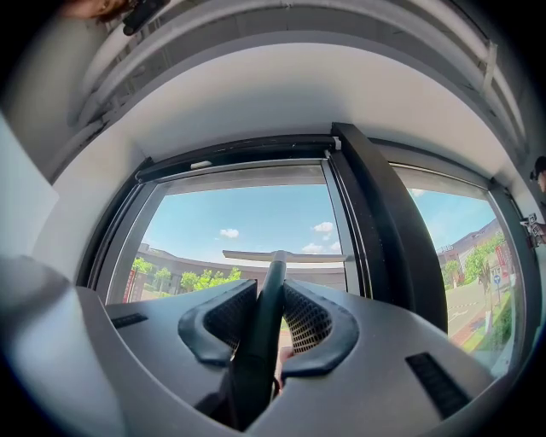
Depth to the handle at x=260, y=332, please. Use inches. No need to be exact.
3
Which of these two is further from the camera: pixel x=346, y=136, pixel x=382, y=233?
pixel x=346, y=136
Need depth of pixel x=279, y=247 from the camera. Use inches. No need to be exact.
11
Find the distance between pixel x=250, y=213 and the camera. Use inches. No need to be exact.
13
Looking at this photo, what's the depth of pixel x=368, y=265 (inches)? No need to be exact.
6
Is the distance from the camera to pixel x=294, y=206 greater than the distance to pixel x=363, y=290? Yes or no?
yes
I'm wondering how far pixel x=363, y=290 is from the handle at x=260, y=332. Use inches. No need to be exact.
7
